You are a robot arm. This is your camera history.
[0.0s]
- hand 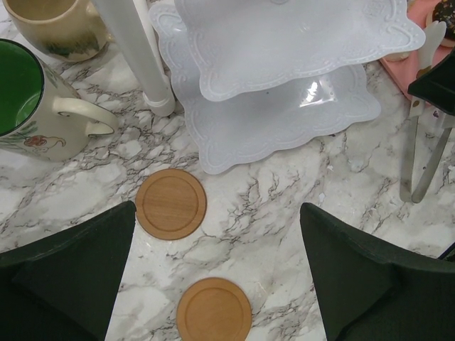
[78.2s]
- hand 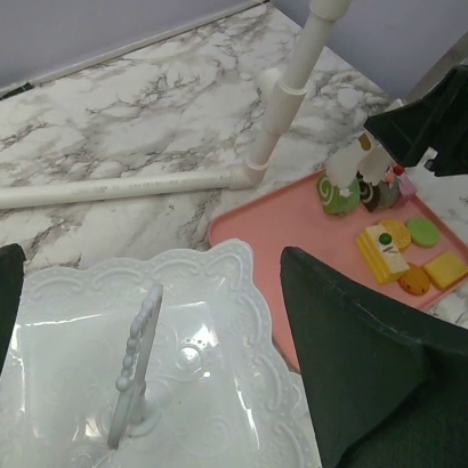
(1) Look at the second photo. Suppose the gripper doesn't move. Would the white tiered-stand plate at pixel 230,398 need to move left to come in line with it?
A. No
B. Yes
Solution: B
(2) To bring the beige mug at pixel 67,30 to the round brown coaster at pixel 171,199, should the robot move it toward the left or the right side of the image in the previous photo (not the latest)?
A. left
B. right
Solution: B
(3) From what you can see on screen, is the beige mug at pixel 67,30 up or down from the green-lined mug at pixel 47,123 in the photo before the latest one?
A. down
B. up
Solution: B
